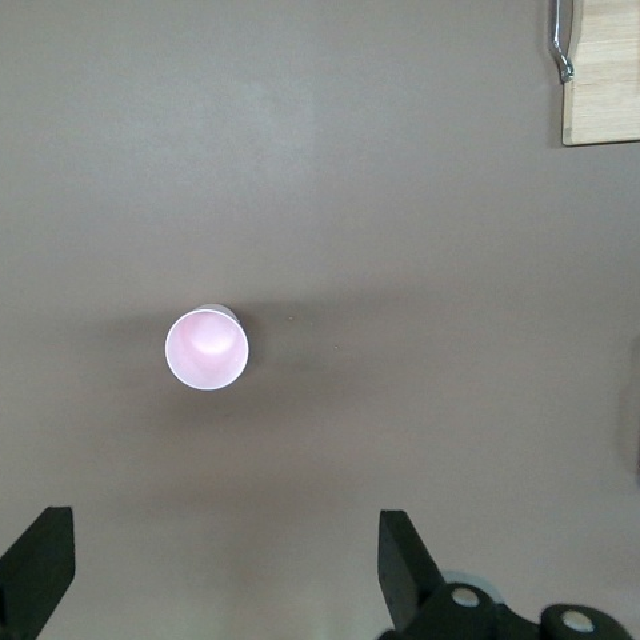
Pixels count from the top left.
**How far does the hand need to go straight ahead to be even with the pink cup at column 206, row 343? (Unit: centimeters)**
Around 38.3 cm.

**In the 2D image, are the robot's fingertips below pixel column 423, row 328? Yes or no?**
Yes.

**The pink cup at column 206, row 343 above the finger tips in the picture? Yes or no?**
Yes.

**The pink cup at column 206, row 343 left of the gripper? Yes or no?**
Yes.

